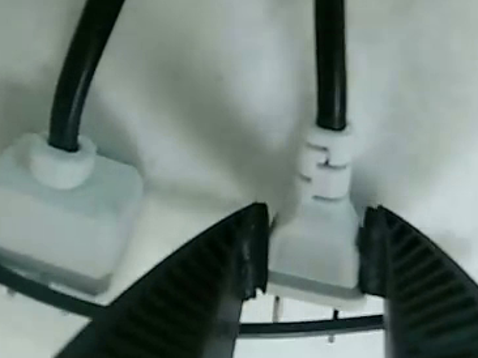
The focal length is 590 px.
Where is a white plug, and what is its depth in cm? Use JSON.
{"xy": [314, 255], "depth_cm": 11.9}
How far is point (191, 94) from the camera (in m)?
0.12
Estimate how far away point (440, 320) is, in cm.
9.5
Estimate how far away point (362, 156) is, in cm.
12.1
